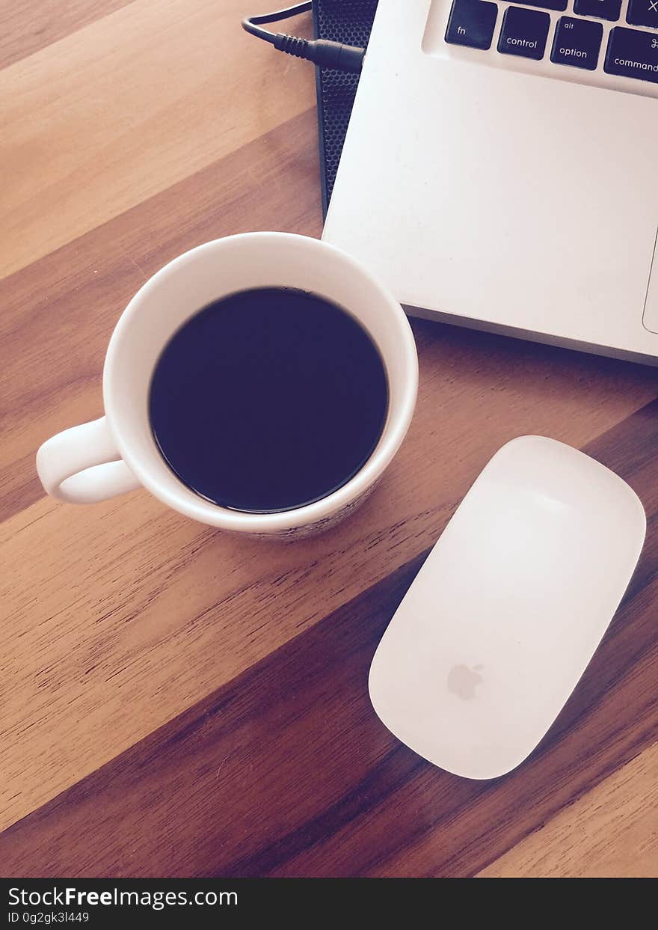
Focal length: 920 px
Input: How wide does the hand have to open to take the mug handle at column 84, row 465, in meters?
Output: About 0.029 m
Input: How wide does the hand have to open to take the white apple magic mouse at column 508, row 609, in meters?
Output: About 0.062 m
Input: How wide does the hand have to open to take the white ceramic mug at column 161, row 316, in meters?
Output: About 0.084 m
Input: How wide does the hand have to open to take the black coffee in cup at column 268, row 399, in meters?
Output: About 0.074 m
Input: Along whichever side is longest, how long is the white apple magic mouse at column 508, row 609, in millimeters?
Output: About 112 mm
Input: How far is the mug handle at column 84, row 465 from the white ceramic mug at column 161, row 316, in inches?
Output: About 2.0 in
